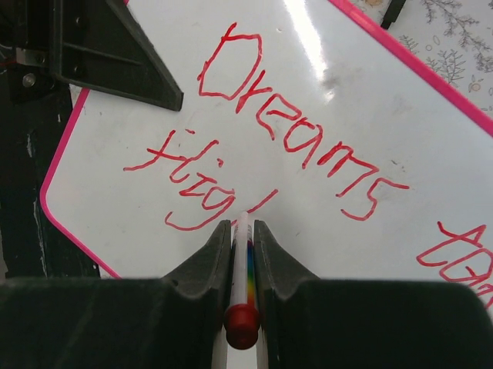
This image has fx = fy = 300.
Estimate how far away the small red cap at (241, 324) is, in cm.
8.0
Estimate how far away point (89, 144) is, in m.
0.233
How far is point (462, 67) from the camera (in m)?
0.306
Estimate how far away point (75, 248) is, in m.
0.354
